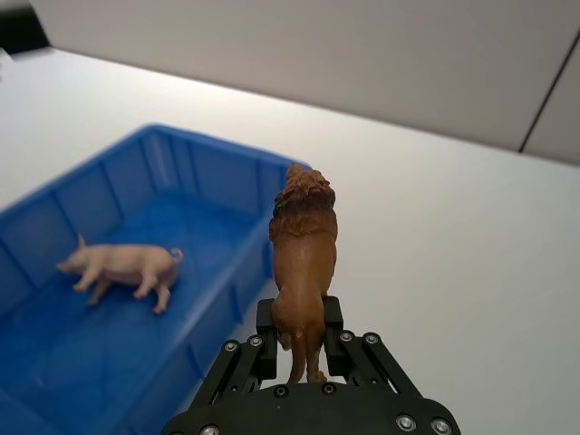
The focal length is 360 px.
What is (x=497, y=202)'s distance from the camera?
1.245 feet

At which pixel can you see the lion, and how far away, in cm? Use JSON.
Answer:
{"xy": [303, 263], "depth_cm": 15.8}

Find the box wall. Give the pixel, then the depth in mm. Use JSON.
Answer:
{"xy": [136, 171], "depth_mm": 341}

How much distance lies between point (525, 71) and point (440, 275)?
0.279 metres

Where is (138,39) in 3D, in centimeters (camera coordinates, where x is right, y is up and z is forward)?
(-26.4, 31.4, 62.2)

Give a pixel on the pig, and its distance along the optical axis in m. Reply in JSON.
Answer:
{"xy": [122, 266], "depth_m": 0.266}

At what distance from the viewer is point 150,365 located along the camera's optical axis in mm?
171

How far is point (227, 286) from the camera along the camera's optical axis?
0.700 ft

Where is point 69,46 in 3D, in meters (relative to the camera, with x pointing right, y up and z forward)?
(-0.437, 0.342, 0.705)

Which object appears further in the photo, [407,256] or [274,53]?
[274,53]

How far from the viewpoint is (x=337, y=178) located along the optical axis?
40.9 cm

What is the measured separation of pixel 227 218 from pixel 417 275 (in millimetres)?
182

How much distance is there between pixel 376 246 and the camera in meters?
0.330

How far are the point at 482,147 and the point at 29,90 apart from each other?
691 millimetres

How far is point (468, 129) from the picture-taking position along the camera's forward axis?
0.475 m

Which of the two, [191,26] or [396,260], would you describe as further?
[191,26]

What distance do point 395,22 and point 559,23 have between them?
0.557 ft

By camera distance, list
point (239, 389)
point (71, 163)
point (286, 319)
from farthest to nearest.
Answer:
1. point (71, 163)
2. point (286, 319)
3. point (239, 389)

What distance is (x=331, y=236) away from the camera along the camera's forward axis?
16.7 cm

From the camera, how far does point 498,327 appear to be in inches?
10.57
